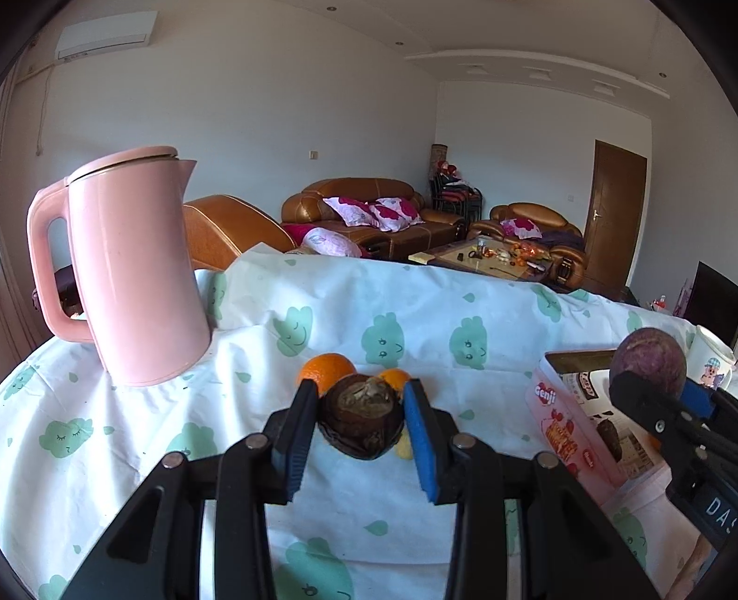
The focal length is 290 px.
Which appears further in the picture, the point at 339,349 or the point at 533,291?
the point at 533,291

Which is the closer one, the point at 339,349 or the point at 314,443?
the point at 314,443

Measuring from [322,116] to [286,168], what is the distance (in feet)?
2.37

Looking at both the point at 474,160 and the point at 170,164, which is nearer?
the point at 170,164

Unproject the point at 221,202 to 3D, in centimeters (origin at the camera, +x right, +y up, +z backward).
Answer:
(-66.6, 45.5, -112.5)

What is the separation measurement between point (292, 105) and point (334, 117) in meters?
0.56

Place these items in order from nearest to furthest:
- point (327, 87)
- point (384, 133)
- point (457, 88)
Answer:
point (327, 87) → point (384, 133) → point (457, 88)

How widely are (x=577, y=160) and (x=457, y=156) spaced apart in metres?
1.96

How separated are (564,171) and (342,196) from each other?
3.27 metres

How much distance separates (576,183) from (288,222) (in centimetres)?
393.7

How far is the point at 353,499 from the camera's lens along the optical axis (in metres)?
0.14

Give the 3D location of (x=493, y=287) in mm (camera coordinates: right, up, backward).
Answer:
(147, 16, -316)

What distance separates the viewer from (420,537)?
121 millimetres

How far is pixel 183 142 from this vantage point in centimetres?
157.1

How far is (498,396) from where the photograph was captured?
0.23m

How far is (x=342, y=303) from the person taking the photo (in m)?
0.31

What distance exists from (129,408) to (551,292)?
496mm

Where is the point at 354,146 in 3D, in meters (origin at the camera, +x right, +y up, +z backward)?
(-0.148, 1.766, -2.961)

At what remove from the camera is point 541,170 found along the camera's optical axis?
11.016 feet

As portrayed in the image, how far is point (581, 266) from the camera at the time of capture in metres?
2.61

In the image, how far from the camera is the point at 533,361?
279 mm

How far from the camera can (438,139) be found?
4157mm

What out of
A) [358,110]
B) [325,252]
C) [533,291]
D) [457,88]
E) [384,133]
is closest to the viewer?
[533,291]
